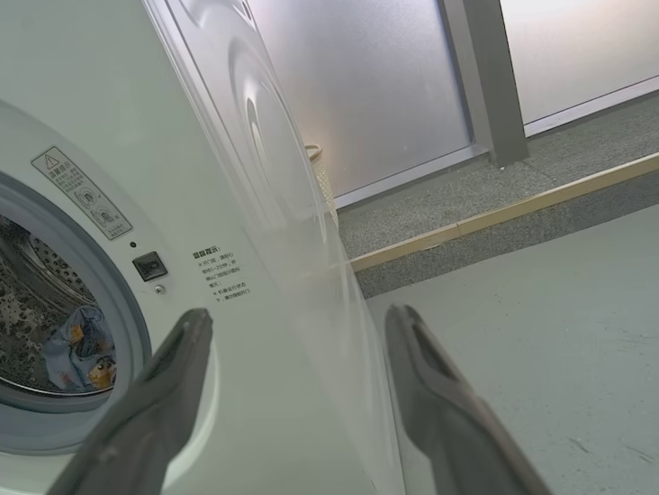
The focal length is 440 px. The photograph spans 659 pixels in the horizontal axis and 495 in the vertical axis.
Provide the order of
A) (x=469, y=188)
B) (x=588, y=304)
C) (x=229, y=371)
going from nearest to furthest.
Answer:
(x=229, y=371) < (x=588, y=304) < (x=469, y=188)

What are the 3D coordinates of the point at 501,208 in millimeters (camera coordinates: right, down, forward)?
(385, -86, 1031)

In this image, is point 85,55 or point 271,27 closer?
point 85,55

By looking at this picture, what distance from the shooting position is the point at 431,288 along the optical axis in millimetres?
1066

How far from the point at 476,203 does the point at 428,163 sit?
0.235 meters

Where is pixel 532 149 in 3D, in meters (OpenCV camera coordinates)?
(0.526, -0.255, 1.198)

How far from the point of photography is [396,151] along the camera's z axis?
1256 mm

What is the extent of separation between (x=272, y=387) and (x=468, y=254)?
785 millimetres

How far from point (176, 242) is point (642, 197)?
1053 millimetres

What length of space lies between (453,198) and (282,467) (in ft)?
2.810

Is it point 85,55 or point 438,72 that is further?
point 438,72

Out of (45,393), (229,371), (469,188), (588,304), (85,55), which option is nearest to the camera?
(85,55)

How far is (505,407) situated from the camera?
2.315 feet

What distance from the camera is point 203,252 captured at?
1.107 feet

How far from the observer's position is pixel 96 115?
0.293m

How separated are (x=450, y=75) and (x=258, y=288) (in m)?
1.012

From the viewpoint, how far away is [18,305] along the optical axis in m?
0.708

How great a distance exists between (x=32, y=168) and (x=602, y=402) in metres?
0.755

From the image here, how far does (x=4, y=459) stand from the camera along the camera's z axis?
477 mm

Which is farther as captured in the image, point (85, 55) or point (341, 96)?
point (341, 96)

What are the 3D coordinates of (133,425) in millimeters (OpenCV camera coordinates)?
(-34, 31, 74)

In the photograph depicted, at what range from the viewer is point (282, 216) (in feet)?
1.435

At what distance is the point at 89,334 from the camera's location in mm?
583
